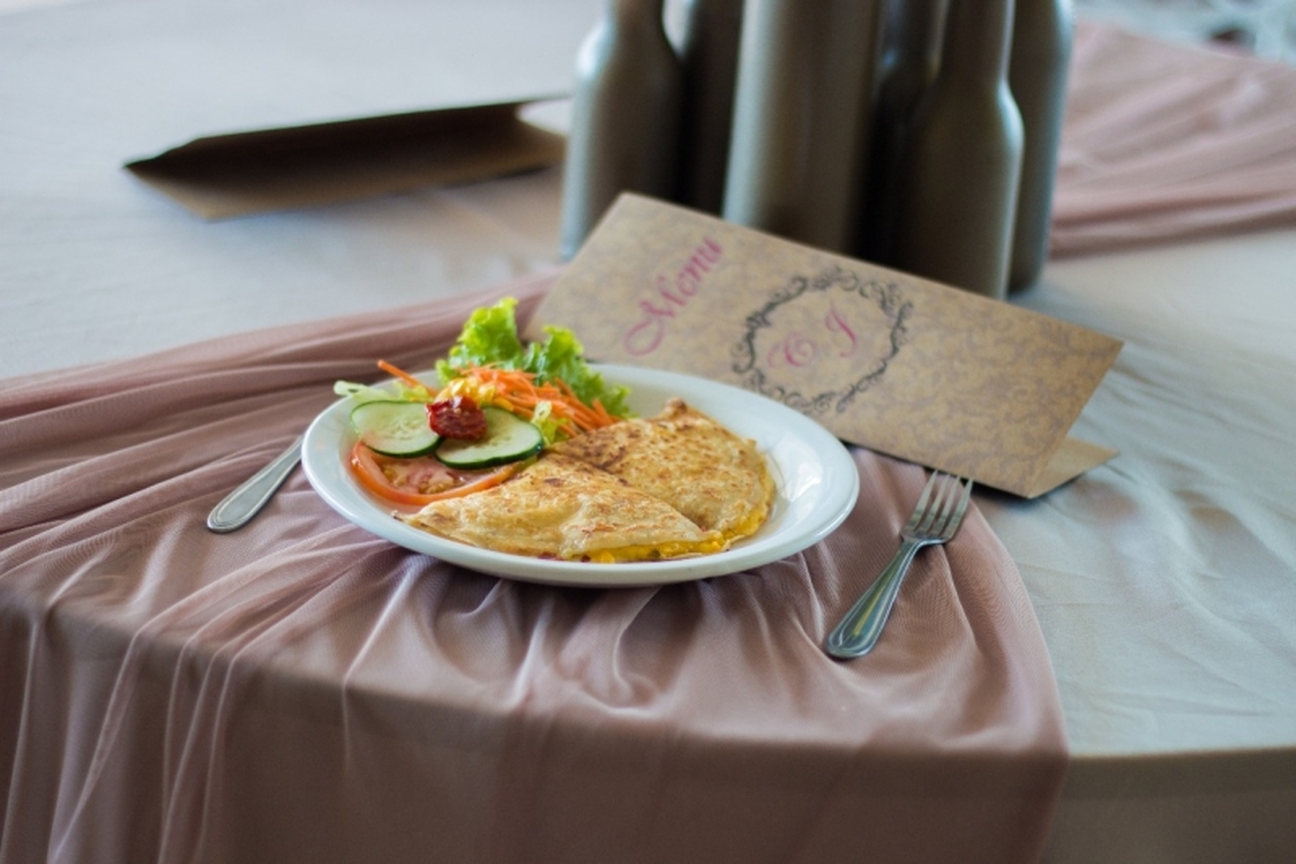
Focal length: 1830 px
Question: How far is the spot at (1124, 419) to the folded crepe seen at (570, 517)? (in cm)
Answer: 35.9 centimetres.

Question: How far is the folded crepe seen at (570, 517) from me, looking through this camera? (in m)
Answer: 0.772 metres.

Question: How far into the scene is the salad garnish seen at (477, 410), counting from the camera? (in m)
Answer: 0.843 metres.

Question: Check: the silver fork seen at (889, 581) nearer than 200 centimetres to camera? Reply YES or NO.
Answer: YES.

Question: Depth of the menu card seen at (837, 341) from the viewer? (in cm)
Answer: 94.7 centimetres.

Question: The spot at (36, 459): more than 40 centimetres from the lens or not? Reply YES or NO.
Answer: YES.

